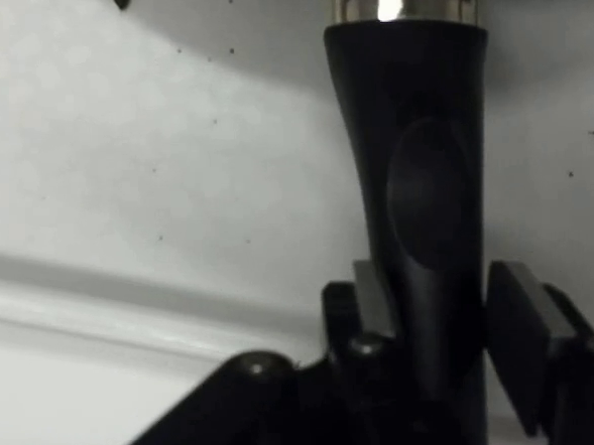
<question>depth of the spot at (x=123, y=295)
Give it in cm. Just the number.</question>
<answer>23.5</answer>
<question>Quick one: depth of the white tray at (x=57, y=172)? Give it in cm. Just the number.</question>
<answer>23.6</answer>
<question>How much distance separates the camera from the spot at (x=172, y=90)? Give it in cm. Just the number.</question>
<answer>23.7</answer>
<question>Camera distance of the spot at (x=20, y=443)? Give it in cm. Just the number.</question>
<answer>23.8</answer>
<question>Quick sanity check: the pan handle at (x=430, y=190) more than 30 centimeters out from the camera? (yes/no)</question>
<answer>no</answer>
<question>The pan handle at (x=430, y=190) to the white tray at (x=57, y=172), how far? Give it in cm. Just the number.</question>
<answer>12.5</answer>
